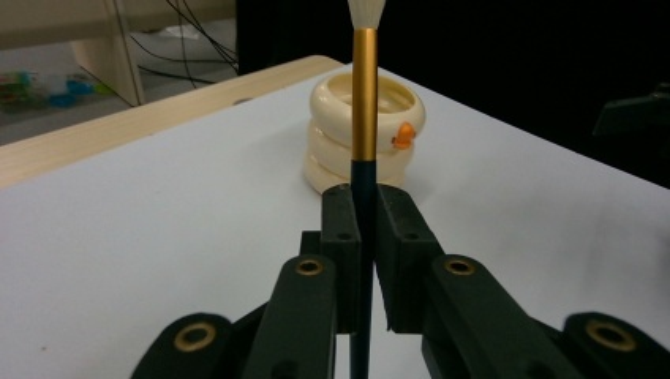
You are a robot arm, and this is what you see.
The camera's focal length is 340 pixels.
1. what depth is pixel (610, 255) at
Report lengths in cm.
33.9 cm
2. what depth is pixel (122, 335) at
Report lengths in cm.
21.2 cm
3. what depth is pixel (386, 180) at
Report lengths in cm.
30.6 cm
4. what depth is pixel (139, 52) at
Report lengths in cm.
194.5 cm
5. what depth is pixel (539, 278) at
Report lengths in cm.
30.2 cm
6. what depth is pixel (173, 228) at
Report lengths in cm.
28.0 cm
